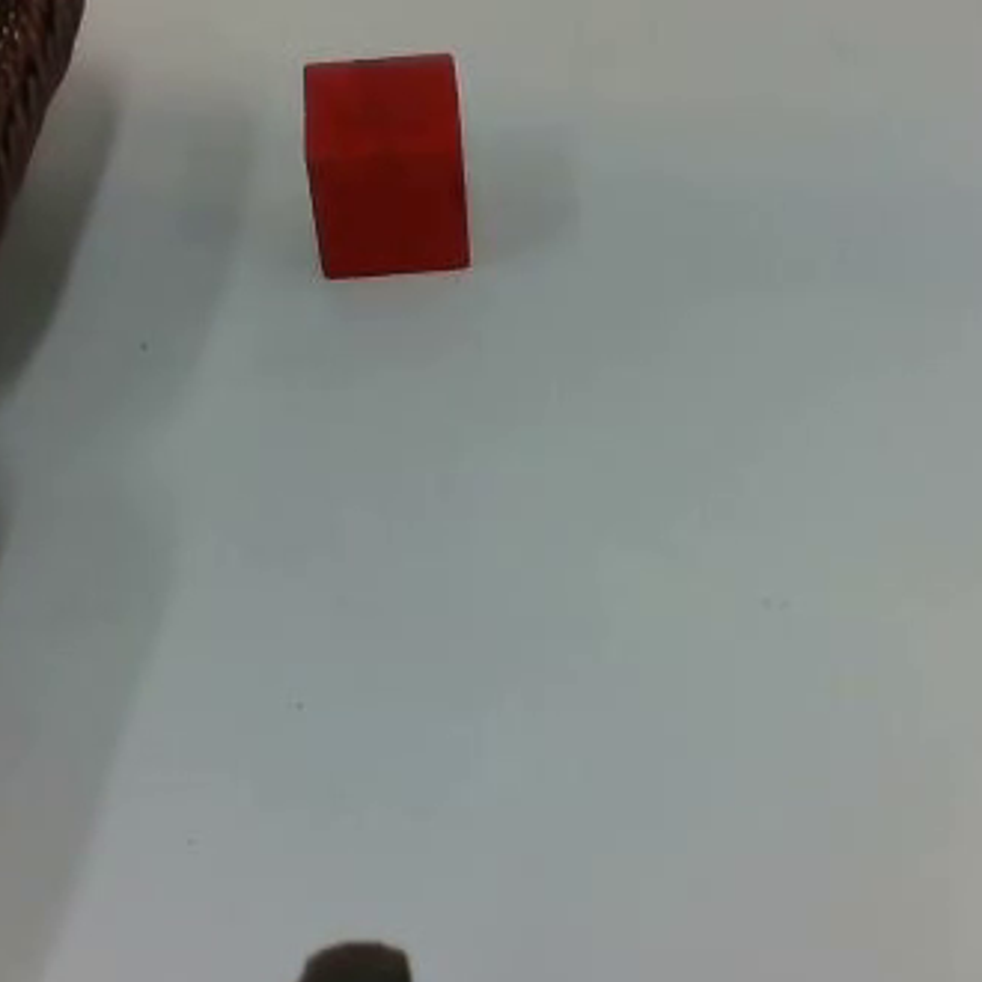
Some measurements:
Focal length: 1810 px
Longest side of the red cube — how long?
Answer:
6.6 cm
Not the length, the width: how wide is the red cube?
Answer:
4.6 cm
what depth is the red cube at
Answer:
55.9 cm
